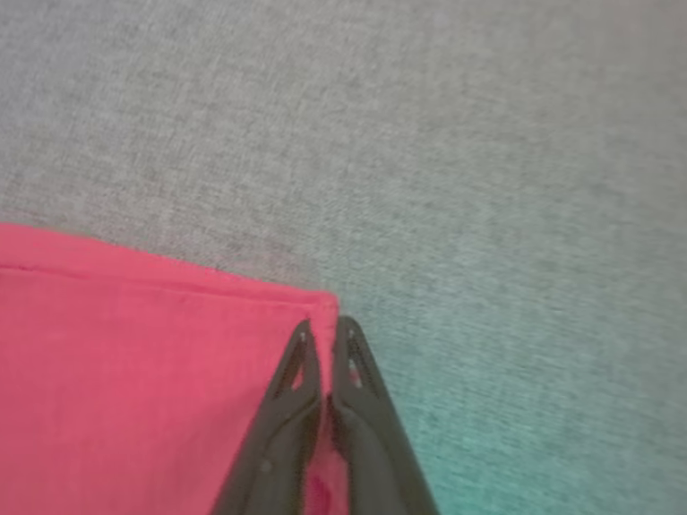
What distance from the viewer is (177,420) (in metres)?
0.100

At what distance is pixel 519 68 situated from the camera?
14.2 cm

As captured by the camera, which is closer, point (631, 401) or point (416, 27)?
point (631, 401)

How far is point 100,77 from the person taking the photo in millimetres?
129

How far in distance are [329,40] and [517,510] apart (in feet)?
0.462

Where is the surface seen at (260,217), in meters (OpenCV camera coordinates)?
(-0.023, -0.011, 0.119)

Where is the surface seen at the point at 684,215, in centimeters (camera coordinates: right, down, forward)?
(9.8, -1.2, 13.1)

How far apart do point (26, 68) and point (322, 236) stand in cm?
10.2

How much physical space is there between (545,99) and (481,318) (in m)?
0.071

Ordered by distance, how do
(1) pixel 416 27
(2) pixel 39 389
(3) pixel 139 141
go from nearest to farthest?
(2) pixel 39 389
(3) pixel 139 141
(1) pixel 416 27

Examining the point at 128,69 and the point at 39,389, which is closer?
the point at 39,389

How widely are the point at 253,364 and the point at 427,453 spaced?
49 millimetres

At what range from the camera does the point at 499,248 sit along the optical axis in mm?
123

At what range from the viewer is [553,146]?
0.439 feet

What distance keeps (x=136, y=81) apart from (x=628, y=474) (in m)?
0.172

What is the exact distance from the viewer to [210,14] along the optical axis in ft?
0.457

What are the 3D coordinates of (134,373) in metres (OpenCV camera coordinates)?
(-0.051, 0.028, 0.102)

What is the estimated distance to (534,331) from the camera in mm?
117

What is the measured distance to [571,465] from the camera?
0.358ft

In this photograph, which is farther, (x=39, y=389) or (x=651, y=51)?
(x=651, y=51)

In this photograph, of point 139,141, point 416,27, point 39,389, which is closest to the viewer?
point 39,389

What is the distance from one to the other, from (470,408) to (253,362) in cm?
5.6

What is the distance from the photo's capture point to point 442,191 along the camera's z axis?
0.126 m
